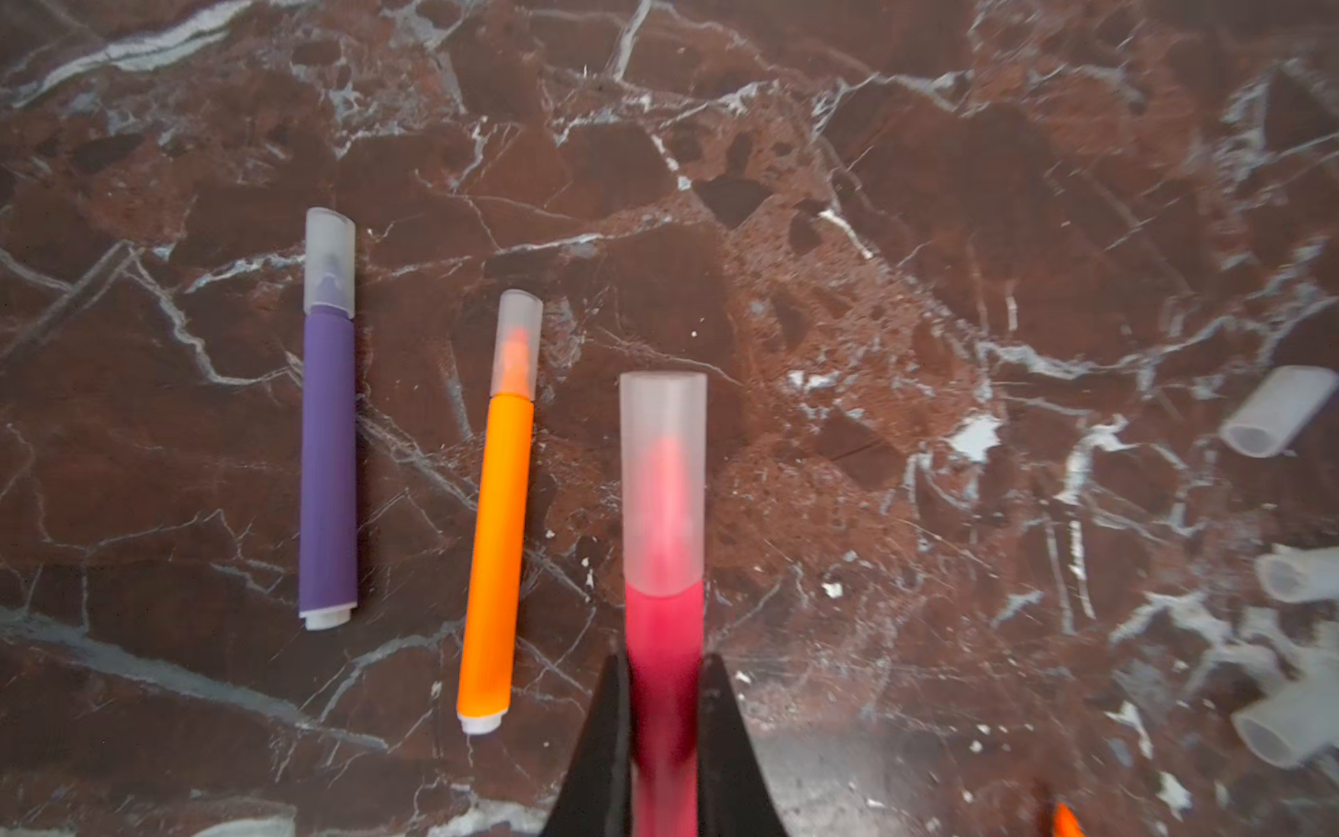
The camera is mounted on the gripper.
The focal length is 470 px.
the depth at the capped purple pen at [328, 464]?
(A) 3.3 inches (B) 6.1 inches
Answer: (B)
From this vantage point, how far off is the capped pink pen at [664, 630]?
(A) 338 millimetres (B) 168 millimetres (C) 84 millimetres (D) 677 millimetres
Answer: (C)
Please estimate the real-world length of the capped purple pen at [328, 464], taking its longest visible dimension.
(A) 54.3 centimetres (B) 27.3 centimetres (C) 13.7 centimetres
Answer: (C)
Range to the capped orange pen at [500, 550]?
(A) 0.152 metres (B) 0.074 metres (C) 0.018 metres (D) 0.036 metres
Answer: (A)
